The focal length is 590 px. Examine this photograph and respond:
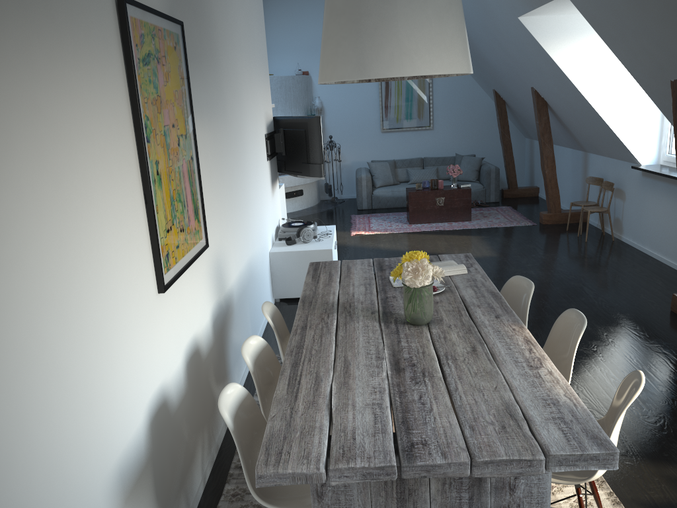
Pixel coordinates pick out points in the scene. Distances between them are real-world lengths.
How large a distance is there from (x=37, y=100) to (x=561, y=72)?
19.5 ft

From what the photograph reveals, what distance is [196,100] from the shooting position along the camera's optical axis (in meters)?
3.27

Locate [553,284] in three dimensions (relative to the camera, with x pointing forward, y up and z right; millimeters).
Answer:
(5736, -294, 2105)

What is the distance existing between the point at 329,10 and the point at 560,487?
8.03 ft

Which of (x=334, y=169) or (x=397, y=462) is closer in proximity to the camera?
(x=397, y=462)

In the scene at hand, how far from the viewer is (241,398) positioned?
239 centimetres

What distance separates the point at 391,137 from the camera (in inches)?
434

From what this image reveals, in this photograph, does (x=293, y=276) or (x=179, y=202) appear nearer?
(x=179, y=202)

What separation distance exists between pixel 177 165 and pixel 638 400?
301cm

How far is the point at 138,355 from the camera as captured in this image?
2253 mm

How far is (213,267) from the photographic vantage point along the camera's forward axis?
11.4 ft

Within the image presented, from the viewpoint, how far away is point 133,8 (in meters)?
2.31

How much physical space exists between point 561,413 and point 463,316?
3.17ft

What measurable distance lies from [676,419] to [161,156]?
3121 millimetres

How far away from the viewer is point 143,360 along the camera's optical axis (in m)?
2.30

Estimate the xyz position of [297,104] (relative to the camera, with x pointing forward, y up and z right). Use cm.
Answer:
(1017, 260, -72)

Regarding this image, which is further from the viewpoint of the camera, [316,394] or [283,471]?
[316,394]

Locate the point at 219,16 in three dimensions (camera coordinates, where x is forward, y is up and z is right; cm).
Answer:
(397, 161, -81)

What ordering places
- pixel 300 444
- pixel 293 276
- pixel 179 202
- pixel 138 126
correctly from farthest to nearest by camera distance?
pixel 293 276 → pixel 179 202 → pixel 138 126 → pixel 300 444

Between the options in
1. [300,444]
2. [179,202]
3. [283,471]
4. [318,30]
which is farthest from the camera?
[318,30]

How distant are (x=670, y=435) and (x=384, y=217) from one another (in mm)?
6413

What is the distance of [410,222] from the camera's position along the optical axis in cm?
872

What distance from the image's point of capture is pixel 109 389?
1.98 meters
